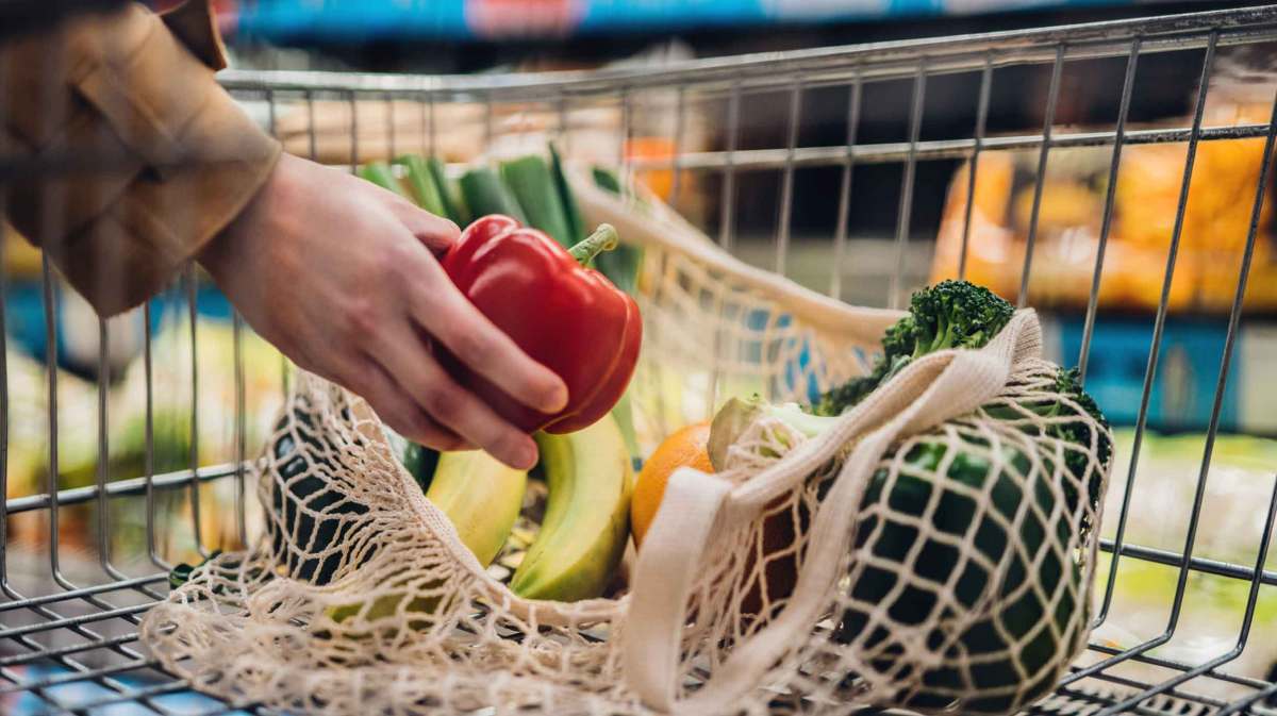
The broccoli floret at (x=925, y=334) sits 24.4 in from the camera.
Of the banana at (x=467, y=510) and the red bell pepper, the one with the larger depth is the banana.
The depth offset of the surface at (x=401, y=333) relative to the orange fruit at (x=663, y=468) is -5.9 in.
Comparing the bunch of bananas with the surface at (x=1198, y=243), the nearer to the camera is the bunch of bananas.
